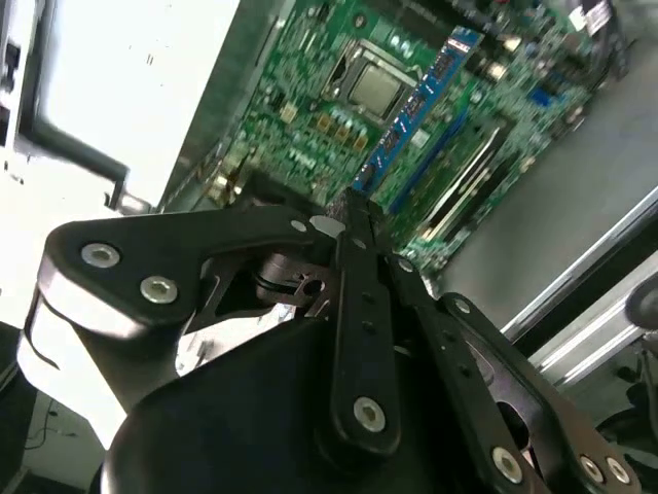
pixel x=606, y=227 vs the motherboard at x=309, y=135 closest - Pixel x=606, y=227
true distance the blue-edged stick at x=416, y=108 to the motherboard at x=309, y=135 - 203 millimeters
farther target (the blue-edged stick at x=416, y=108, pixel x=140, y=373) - The blue-edged stick at x=416, y=108
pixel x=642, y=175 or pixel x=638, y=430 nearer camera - Pixel x=642, y=175
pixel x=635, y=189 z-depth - 241 millimeters
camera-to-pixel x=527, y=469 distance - 69 millimeters
